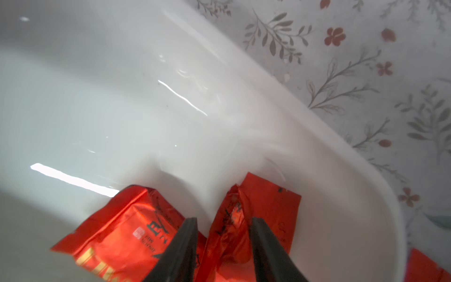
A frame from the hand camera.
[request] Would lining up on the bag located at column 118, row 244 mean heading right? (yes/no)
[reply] No
